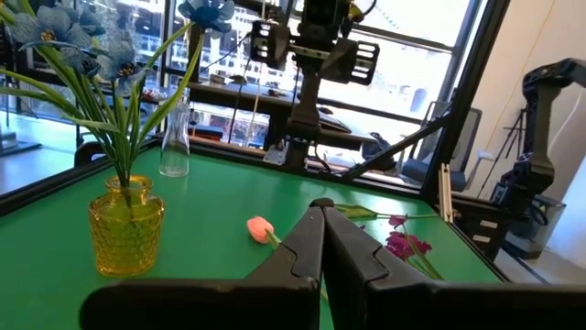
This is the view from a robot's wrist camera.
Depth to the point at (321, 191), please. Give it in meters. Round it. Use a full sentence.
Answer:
From where the picture was taken, the point at (321, 191) is about 0.71 meters away.
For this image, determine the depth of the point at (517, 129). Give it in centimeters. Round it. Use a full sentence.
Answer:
The range from the camera to the point at (517, 129) is 314 centimeters.
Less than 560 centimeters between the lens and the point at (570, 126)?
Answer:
yes
